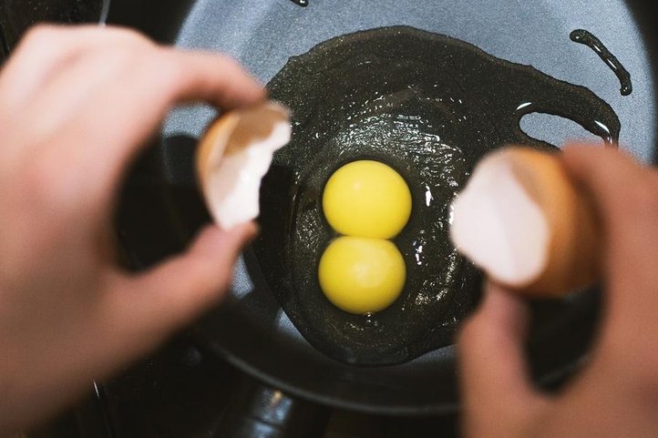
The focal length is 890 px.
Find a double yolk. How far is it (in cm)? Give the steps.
Location: (364, 237)
Edges: (359, 313), (370, 160)
Apparent span = sqrt((370 - 359)^2 + (313 - 160)^2) = 153 px
Real span ≈ 5.8 cm
Depth = focal length * real span / apparent span = 890 * 5.8 / 153 = 33.7 cm
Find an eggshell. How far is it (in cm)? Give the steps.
Location: (527, 224)
Edges: (474, 169), (585, 284)
Apparent span = sqrt((585 - 474)^2 + (284 - 169)^2) = 160 px
Real span ≈ 4.9 cm
Depth = focal length * real span / apparent span = 890 * 4.9 / 160 = 27.3 cm
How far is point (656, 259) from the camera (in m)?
0.24
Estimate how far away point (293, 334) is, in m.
0.35
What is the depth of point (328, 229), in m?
0.35
